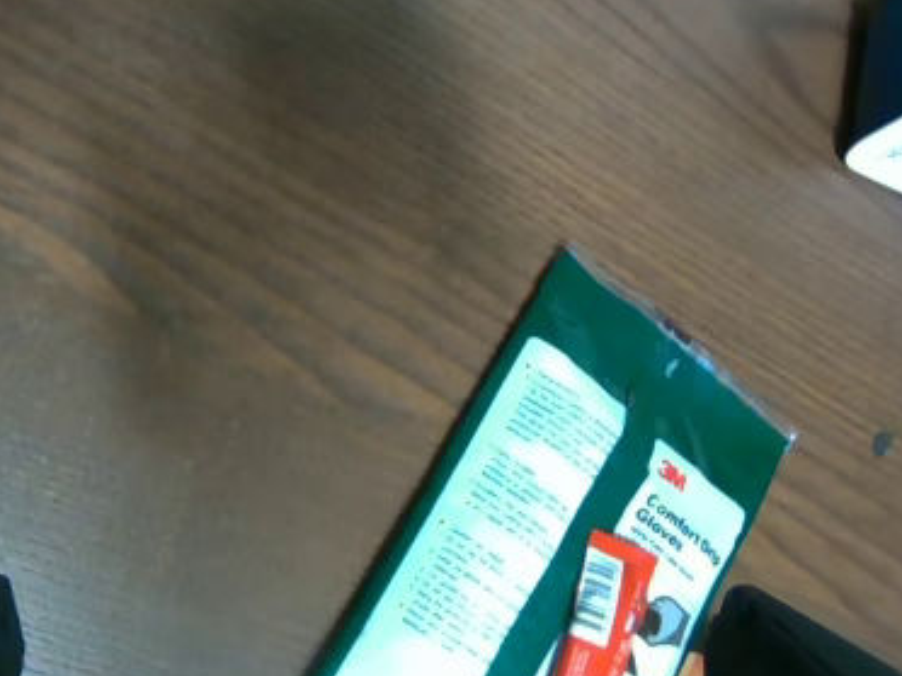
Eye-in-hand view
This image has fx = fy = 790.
Operator: Suppose a robot drags the green packet at pixel 614,437 a little to the right. Relative to the image, is that away from the centre or toward the centre?
1) toward the centre
2) away from the centre
Robot: 2
Operator: Suppose the green packet at pixel 614,437 and a cup placed at the exact middle of the image trade positions. Which way does the cup travel, left or right?
1) right
2) left
Robot: 1
Operator: If this photo were flipped horizontally, which side would the red bar wrapper be on, left or right?
1) right
2) left
Robot: 2
